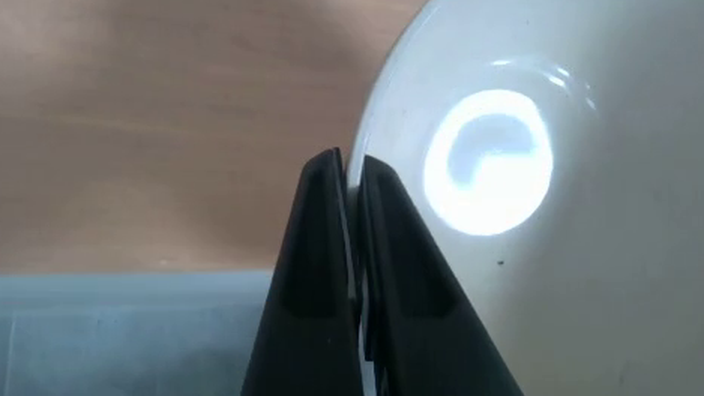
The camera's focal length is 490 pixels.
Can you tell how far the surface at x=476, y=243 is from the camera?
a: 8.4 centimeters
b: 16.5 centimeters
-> b
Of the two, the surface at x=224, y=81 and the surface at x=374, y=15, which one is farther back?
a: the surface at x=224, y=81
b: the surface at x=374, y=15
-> b
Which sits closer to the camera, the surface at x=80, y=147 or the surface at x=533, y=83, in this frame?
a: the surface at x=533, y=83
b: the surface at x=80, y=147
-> a
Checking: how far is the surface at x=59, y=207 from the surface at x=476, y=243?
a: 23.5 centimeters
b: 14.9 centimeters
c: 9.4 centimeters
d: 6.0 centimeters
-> b
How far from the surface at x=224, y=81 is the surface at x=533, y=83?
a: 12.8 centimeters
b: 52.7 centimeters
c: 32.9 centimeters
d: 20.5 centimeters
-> a
